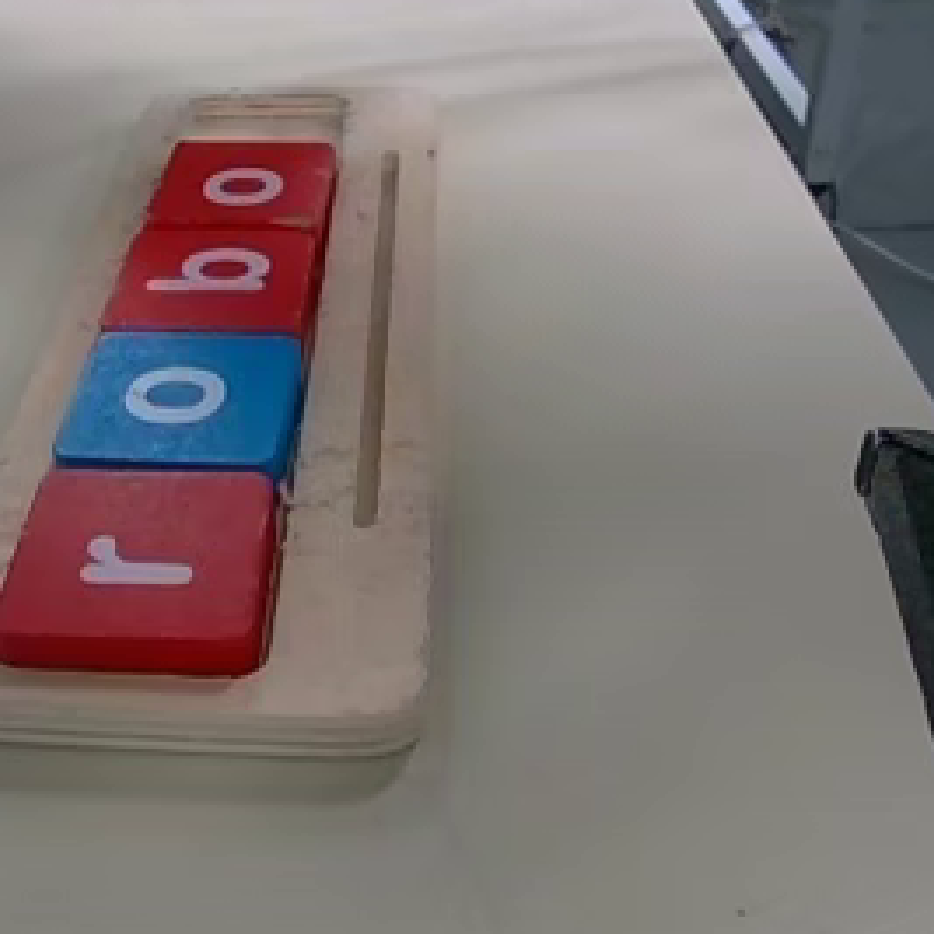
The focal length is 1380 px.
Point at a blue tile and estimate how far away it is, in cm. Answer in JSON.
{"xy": [166, 400], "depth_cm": 19.5}
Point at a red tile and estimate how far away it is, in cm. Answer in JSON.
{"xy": [141, 575], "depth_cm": 16.7}
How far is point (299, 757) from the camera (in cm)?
15.8
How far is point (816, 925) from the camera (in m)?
0.135
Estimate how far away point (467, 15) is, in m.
0.334
